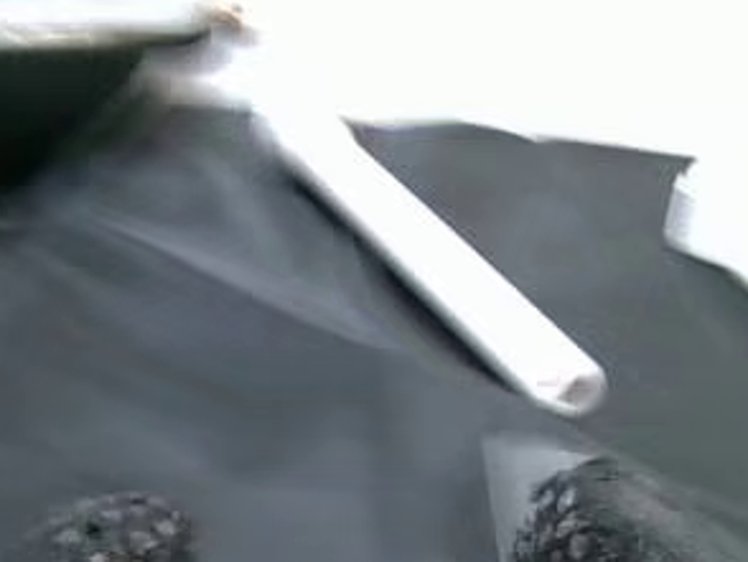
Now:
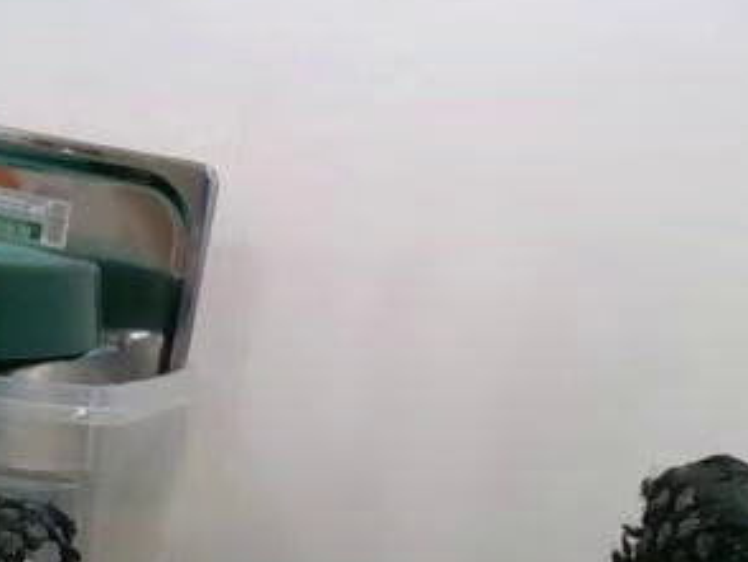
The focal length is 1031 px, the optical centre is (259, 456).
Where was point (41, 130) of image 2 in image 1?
out of view
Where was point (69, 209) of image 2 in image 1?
out of view
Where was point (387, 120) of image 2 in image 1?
out of view
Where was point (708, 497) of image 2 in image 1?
on the gripper
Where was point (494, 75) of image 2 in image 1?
out of view
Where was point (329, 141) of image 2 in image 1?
out of view
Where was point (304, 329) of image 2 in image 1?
out of view
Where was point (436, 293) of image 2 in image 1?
out of view
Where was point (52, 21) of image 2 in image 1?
out of view
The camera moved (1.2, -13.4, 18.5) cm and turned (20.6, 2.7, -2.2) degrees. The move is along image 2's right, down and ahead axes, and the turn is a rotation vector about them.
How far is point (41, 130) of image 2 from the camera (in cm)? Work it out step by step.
Same point in image 1: out of view, so can't triangulate
Depth ≈ 71.9 cm
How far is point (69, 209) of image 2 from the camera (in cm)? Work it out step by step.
Same point in image 1: out of view, so can't triangulate
Depth ≈ 70.4 cm
